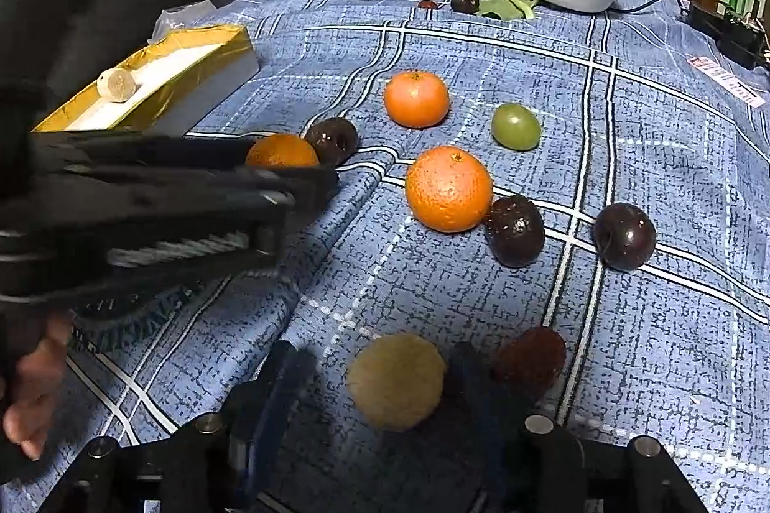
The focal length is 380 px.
(1) Where the tan fruit seen at column 394, row 378 currently is, that's where the green fruit seen at column 515, row 125 should go; what's the move in the camera's left/right, up/down and forward/back directions? Give it in cm. Count right and down and forward as positive.
Solution: -6.7, 10.1, -6.7
(2) Quick check: is the tan fruit seen at column 394, row 378 narrow enough for fingers that open to 4 cm? Reply YES or NO.
Solution: YES
